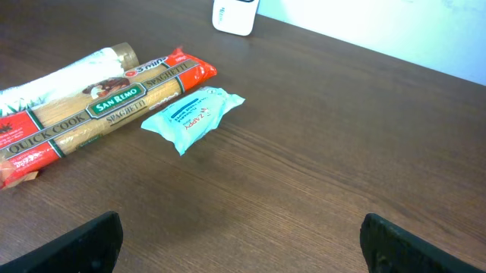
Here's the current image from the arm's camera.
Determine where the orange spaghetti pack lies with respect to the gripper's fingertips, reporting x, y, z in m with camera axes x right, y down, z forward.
-0.225, -0.042, 0.195

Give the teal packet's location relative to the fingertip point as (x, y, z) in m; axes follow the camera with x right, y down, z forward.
-0.066, -0.058, 0.230

